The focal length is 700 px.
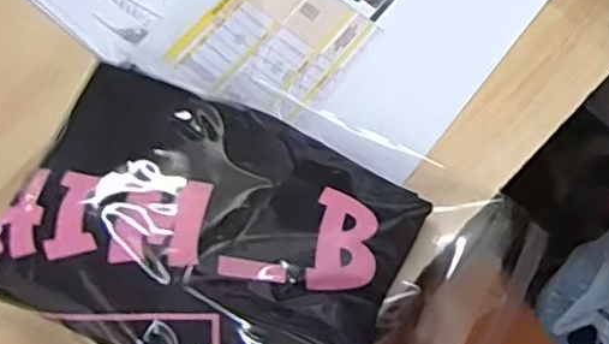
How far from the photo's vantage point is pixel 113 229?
0.455 metres

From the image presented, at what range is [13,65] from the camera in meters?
0.570

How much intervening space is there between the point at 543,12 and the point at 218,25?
0.254 m

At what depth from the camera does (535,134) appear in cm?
50.9

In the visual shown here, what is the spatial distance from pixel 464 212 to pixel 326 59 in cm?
16.0

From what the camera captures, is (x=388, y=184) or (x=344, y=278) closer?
(x=344, y=278)

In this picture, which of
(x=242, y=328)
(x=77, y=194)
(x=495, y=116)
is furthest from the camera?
(x=495, y=116)

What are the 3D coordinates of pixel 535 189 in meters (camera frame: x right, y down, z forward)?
(0.352, 0.026, 1.026)

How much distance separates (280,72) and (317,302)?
0.616ft

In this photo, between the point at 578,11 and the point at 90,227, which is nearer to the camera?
the point at 90,227

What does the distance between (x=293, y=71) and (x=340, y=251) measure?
0.161 meters

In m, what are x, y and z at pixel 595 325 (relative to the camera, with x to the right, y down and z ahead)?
(0.374, 0.198, 0.847)

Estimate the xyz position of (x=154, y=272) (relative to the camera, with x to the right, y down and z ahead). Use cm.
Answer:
(-8.6, 6.0, 43.5)

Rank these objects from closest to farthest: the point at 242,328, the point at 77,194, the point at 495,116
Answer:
the point at 242,328
the point at 77,194
the point at 495,116

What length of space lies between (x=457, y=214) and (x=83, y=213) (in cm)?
24.5

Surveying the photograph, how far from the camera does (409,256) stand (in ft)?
1.599

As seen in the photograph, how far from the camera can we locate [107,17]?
1.834ft

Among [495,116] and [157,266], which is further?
[495,116]

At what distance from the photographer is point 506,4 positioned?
0.543 metres

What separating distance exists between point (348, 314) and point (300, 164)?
0.108 m

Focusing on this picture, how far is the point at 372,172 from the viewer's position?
50.0cm

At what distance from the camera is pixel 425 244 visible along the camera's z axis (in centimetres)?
49.1

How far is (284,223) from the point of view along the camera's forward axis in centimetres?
46.4
